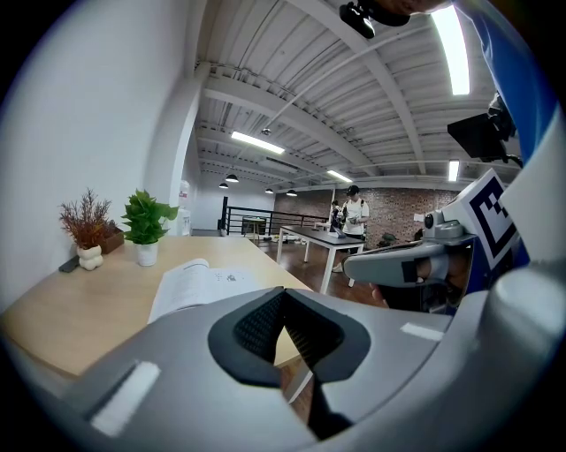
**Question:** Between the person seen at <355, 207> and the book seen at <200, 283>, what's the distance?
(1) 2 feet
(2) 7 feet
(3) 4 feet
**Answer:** (2) 7 feet

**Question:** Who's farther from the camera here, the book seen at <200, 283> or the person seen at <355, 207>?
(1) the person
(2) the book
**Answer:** (1) the person

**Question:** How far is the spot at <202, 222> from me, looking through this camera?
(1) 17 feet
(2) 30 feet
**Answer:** (1) 17 feet

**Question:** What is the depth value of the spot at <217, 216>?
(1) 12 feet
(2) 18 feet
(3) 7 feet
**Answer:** (2) 18 feet

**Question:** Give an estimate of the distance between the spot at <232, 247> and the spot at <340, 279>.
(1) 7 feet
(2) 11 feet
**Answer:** (1) 7 feet

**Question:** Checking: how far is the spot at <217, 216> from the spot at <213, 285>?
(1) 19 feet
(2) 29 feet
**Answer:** (1) 19 feet

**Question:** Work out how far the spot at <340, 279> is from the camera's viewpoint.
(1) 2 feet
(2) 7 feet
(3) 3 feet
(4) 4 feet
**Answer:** (2) 7 feet

